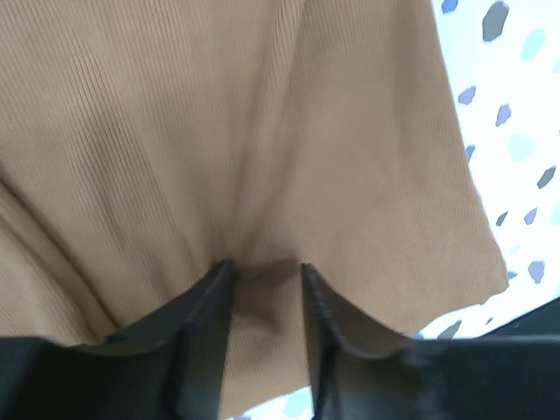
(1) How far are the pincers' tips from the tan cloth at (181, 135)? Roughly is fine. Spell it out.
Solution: Seven centimetres
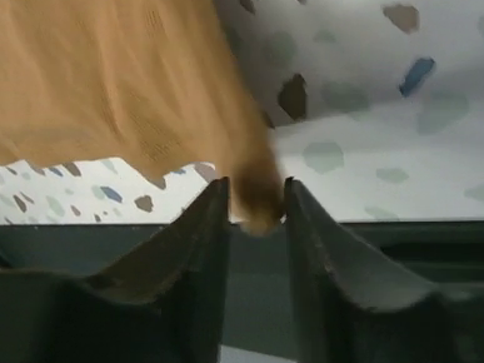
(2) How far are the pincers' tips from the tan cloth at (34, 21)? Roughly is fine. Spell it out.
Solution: Thirteen centimetres
